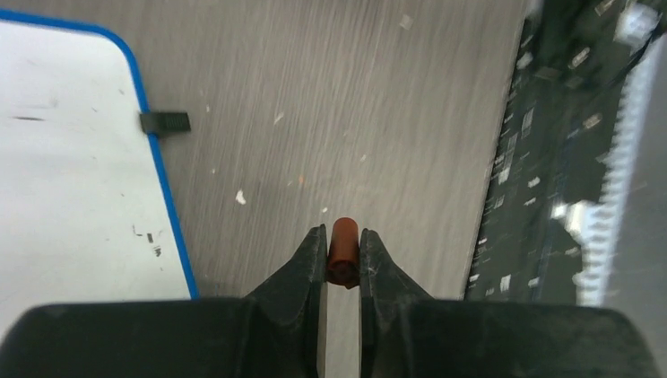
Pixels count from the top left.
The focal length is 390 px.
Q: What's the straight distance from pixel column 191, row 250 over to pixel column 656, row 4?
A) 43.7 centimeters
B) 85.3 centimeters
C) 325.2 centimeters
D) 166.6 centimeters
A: A
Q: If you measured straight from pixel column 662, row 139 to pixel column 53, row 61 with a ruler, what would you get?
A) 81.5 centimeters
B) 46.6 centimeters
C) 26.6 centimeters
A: B
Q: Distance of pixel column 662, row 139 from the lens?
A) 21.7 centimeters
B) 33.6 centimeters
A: B
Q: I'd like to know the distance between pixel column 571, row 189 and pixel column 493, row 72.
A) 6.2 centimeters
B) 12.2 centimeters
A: B
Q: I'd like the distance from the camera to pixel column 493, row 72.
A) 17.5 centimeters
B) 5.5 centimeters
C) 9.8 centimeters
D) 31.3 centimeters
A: D
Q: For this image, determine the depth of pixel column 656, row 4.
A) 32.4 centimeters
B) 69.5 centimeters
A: A
